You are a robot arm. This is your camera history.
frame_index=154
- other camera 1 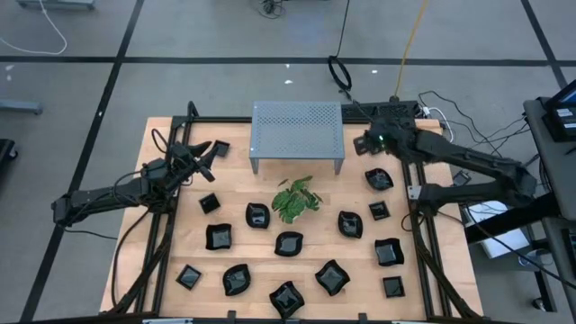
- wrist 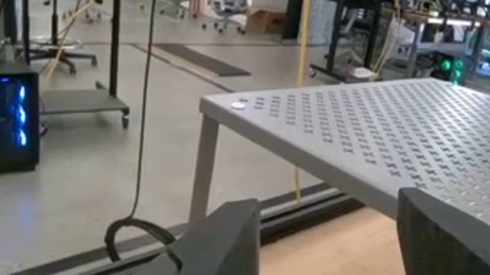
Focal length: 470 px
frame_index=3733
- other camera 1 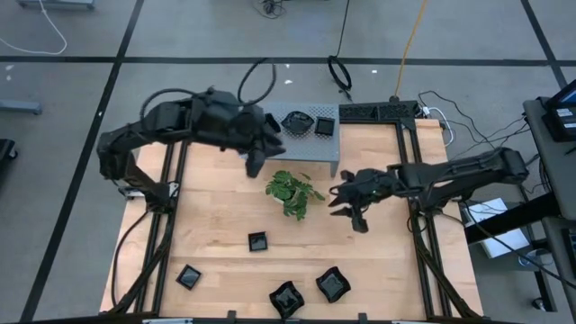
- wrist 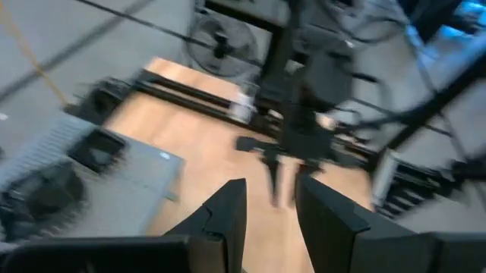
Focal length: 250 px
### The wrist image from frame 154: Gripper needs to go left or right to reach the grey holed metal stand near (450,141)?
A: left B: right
B

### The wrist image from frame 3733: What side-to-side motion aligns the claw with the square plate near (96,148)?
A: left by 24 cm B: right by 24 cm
A

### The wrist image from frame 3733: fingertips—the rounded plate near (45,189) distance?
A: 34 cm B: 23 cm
A

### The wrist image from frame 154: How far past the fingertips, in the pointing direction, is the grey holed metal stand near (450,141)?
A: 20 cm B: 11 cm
A

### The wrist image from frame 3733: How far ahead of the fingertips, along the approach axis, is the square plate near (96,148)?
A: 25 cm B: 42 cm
A

